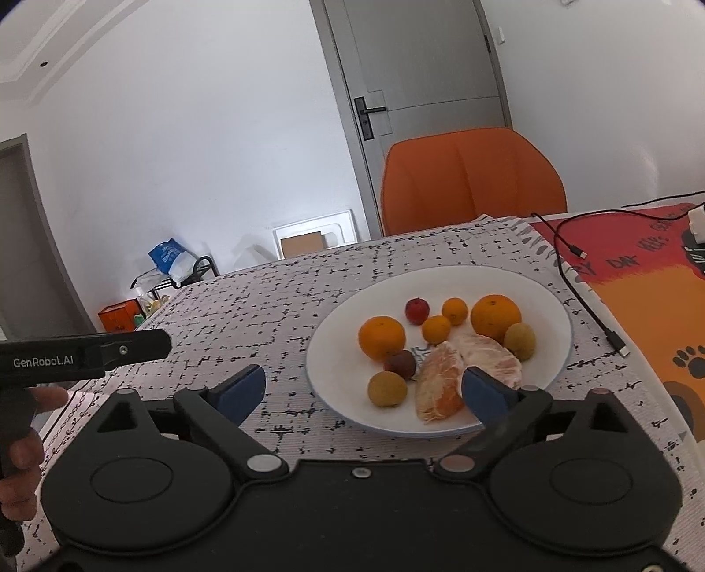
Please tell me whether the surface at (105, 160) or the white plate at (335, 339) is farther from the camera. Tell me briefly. The surface at (105, 160) is deeper.
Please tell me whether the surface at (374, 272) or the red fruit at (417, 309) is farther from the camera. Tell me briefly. The surface at (374, 272) is deeper.
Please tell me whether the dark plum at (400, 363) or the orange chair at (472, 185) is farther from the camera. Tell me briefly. The orange chair is deeper.
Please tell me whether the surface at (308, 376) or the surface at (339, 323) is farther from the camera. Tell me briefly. The surface at (339, 323) is deeper.
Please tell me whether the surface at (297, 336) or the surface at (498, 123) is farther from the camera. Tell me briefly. The surface at (498, 123) is deeper.
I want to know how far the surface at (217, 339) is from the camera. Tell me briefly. Somewhere near 37.9 centimetres.
